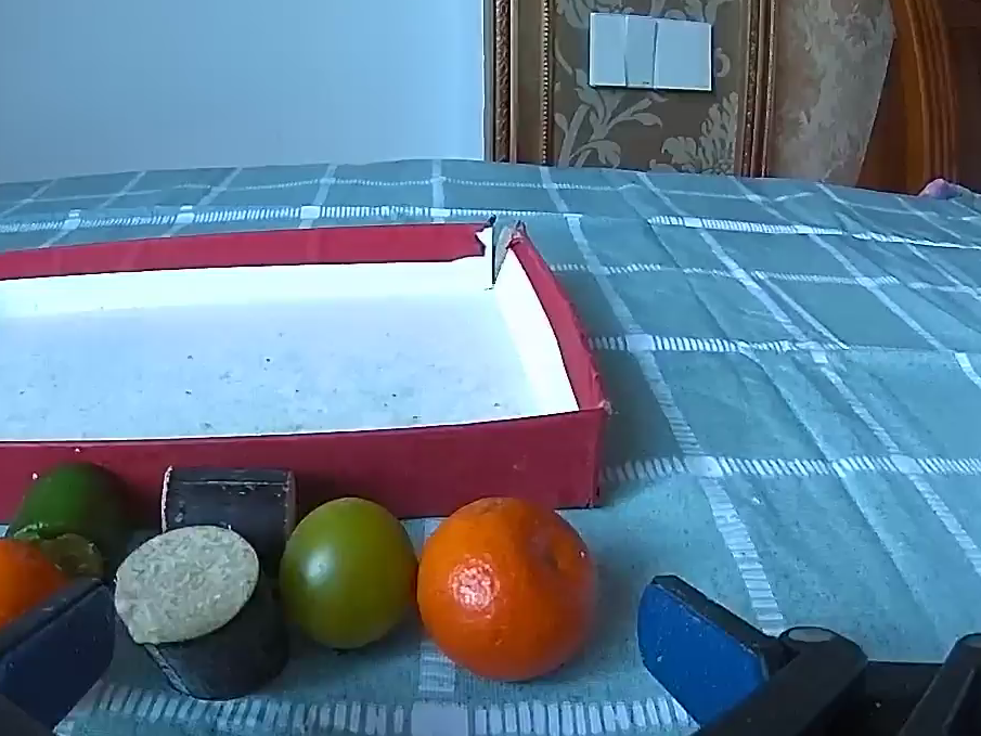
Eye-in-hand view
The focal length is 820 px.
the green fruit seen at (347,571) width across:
3 cm
